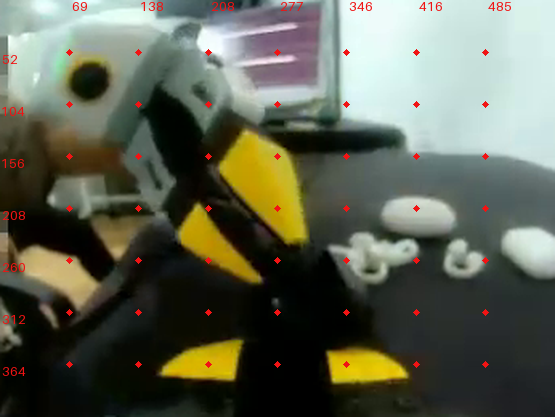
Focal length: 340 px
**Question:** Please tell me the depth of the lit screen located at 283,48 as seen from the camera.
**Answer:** around 0.720 metres

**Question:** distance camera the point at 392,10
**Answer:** around 1.229 metres

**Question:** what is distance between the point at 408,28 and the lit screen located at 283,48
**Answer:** around 0.723 metres

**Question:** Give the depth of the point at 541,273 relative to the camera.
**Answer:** around 0.168 metres

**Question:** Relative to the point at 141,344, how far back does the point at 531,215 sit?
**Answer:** around 0.143 metres

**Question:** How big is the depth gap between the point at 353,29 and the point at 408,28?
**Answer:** around 0.620 metres

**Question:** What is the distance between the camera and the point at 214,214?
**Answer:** around 0.141 metres

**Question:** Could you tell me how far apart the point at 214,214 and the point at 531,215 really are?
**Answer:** around 0.328 metres

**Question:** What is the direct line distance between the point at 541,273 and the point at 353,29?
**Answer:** around 1.927 metres

